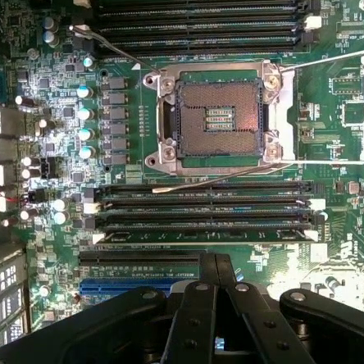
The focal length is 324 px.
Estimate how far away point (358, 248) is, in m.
0.222
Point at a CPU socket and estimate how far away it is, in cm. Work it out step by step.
Pixel: (212, 118)
Edges: (177, 118), (261, 118)
Span in pixels = 261 - 177 = 84 px
Actual span ≈ 5.7 cm
Depth = focal length · actual span / span in pixels = 324 · 5.7 / 84 = 22.0 cm
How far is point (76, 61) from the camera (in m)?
0.223
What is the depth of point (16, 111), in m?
0.216
